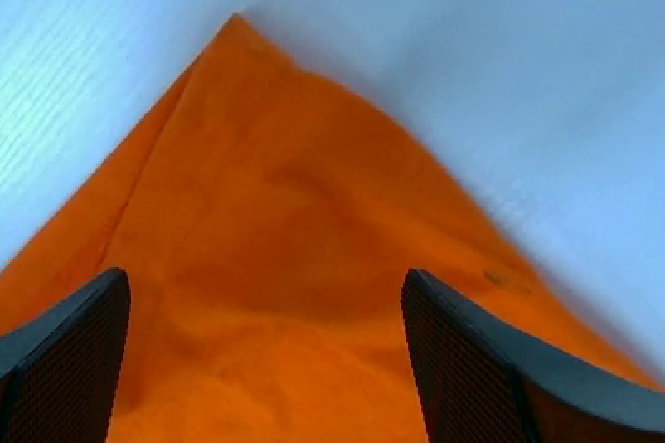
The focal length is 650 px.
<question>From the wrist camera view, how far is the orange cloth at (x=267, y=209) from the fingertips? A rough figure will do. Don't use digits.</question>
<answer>Two inches.</answer>
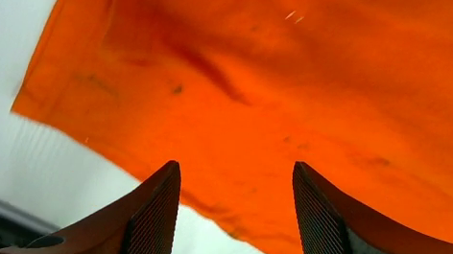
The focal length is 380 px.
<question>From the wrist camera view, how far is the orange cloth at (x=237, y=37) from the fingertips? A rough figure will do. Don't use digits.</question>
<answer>Three inches.</answer>
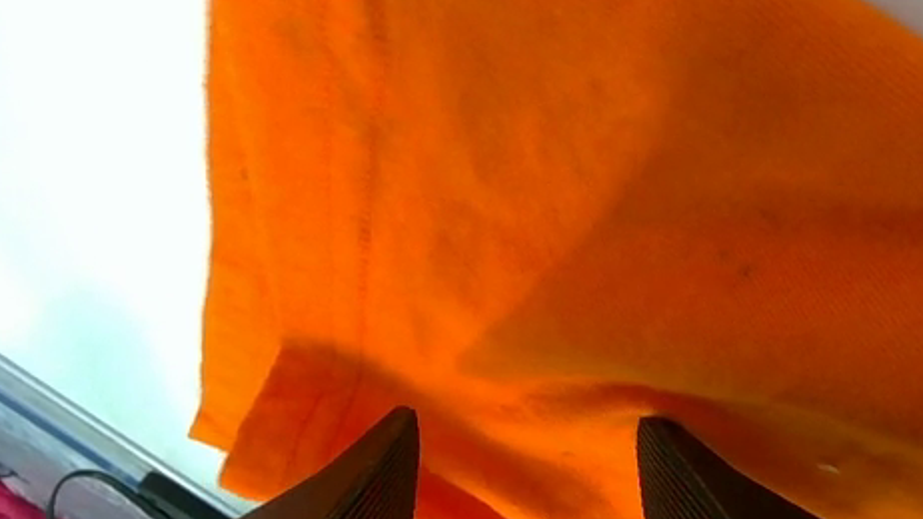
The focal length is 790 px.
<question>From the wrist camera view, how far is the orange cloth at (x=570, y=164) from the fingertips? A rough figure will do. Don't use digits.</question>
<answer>Two inches.</answer>
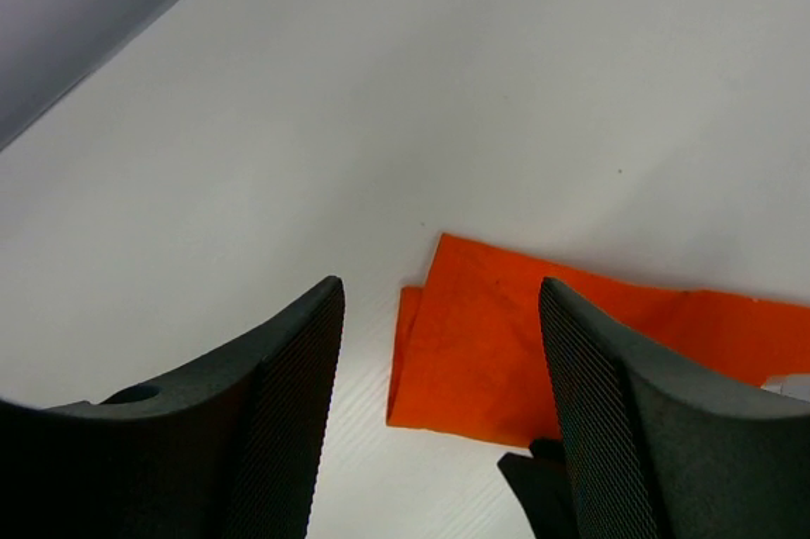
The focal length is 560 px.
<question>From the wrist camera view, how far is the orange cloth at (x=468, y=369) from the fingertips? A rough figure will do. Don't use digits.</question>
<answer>Ten inches.</answer>
